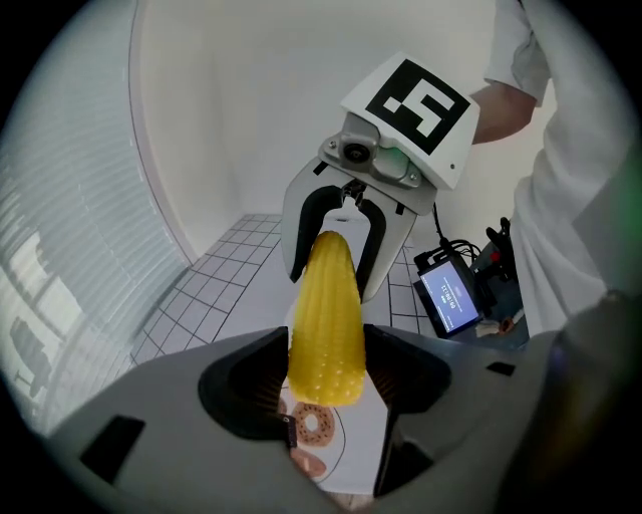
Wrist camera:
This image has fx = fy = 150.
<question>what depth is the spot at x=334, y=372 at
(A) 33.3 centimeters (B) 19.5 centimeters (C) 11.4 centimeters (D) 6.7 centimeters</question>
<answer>(D) 6.7 centimeters</answer>
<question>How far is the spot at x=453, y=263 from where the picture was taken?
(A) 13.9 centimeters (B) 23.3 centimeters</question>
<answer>(B) 23.3 centimeters</answer>
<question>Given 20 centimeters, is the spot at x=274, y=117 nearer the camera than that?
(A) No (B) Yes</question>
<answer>(A) No</answer>
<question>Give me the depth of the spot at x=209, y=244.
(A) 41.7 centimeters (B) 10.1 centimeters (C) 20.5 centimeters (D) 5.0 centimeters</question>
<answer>(A) 41.7 centimeters</answer>
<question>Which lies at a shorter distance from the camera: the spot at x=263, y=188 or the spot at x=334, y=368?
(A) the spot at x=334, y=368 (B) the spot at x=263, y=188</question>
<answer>(A) the spot at x=334, y=368</answer>
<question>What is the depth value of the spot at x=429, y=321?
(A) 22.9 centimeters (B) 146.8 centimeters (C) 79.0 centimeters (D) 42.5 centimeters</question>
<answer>(A) 22.9 centimeters</answer>
